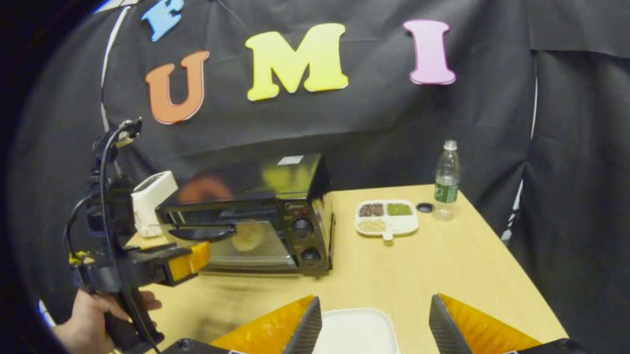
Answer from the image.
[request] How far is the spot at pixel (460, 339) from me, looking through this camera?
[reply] 7.0cm
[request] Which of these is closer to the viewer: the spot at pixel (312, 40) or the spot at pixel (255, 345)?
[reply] the spot at pixel (255, 345)
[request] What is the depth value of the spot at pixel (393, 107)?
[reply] 76.8cm
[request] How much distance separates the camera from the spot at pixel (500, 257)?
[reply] 37.3cm
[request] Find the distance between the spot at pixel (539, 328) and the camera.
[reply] 19.0cm
